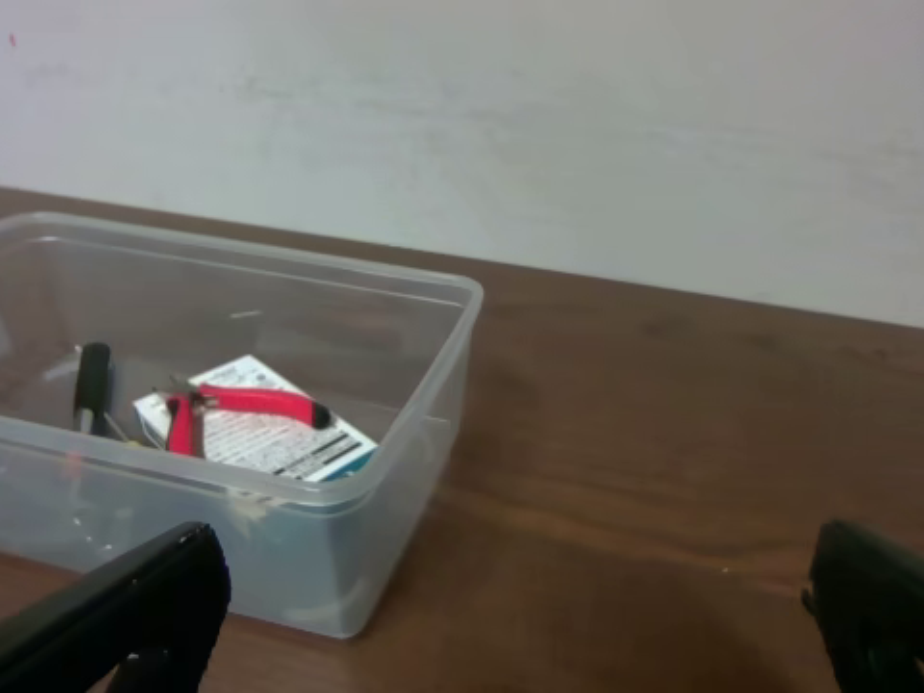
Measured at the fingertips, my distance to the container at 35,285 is 0.440 m.
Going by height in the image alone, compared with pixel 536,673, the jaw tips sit higher.
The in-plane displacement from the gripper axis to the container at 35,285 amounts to 0.309 m to the left and 0.062 m down.
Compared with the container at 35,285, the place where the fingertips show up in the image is lower.
